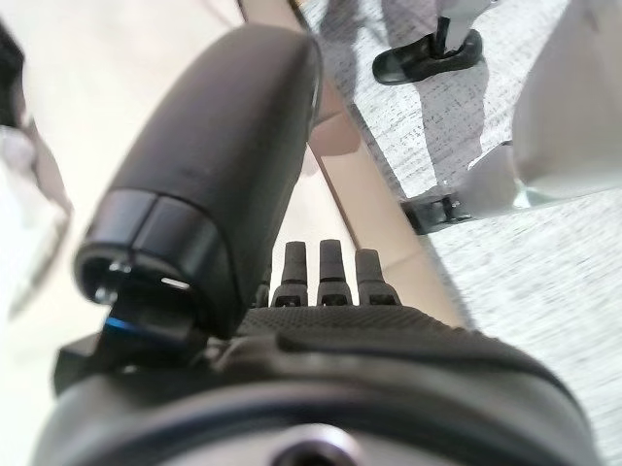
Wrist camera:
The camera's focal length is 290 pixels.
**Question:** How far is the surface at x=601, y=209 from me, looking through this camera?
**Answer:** Close to 48.8 cm.

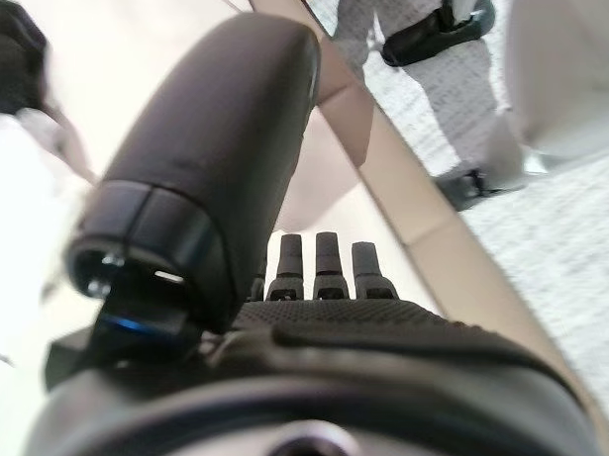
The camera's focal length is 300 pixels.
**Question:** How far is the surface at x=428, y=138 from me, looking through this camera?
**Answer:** Close to 58.3 cm.

